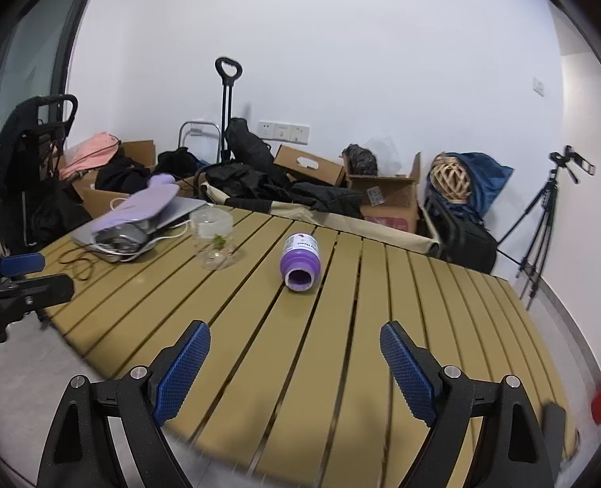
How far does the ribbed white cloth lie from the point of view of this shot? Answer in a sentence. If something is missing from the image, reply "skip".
skip
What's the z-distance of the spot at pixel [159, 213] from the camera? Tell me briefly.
495 millimeters or so.
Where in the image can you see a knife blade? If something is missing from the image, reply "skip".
skip
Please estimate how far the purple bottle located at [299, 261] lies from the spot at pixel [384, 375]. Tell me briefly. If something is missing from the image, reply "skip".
Roughly 193 millimeters in a straight line.
